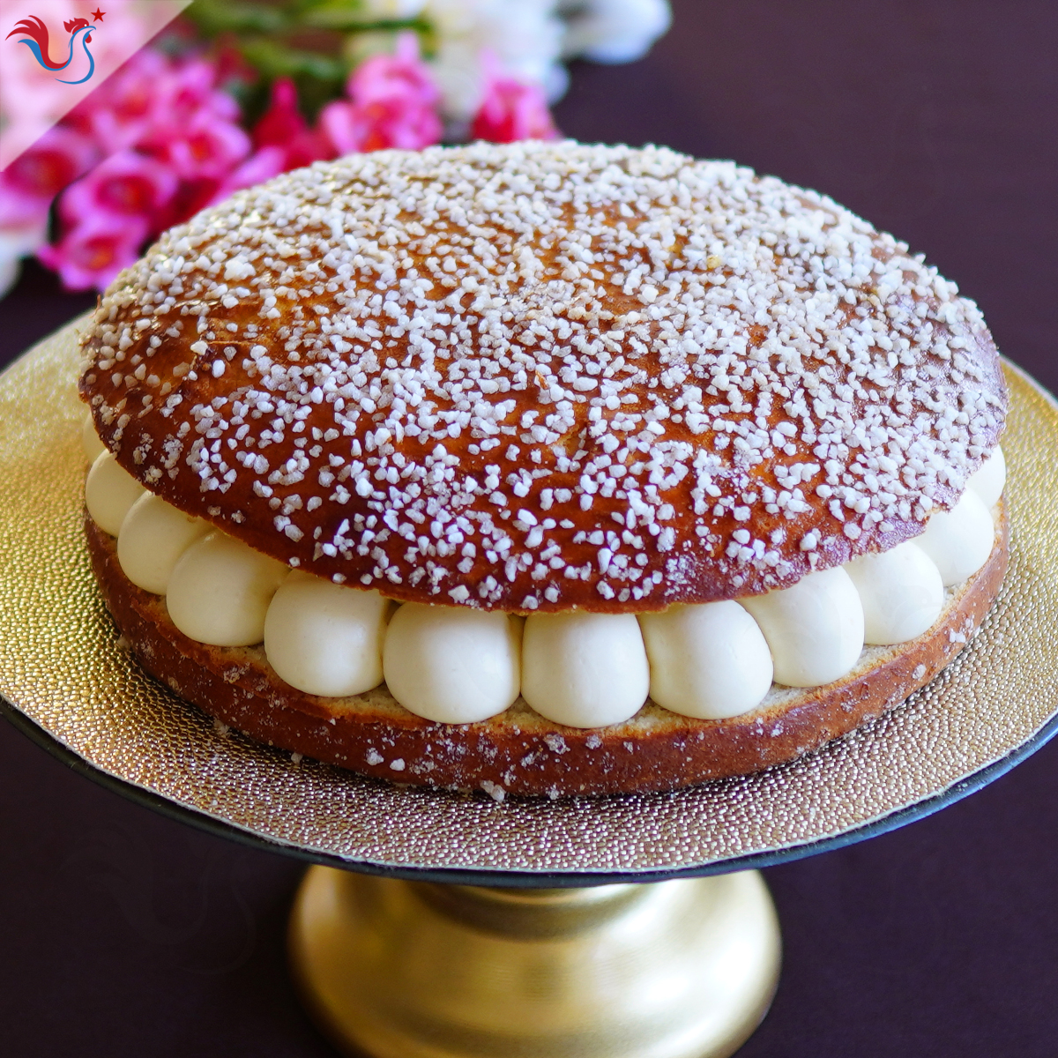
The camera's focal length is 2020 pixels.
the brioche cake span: 220 millimetres
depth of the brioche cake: 465 millimetres
